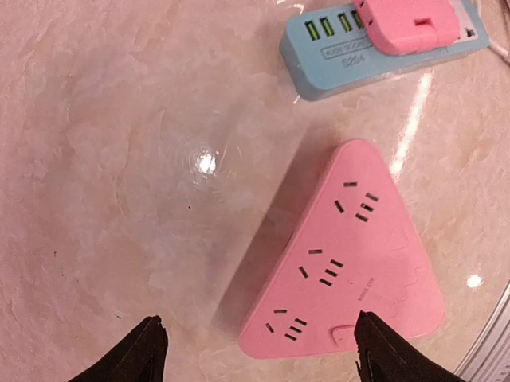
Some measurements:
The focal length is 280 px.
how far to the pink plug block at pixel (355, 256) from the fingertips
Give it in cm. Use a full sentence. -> Right now, the pink plug block at pixel (355, 256) is 7.7 cm from the gripper tips.
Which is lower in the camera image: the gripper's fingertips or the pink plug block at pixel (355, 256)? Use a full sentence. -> In the camera image, the gripper's fingertips appear lower than the pink plug block at pixel (355, 256).
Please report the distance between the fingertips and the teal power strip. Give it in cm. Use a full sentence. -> Measured at the fingertips, my distance to the teal power strip is 14.1 cm.
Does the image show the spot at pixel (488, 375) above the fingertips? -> No.
